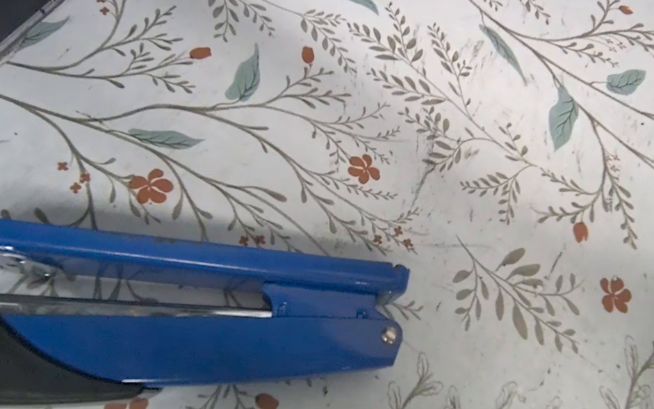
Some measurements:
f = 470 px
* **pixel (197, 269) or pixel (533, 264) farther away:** pixel (533, 264)
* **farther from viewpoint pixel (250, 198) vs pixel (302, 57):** pixel (302, 57)
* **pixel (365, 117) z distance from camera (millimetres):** 230
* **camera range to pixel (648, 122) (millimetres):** 249
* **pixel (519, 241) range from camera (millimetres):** 210
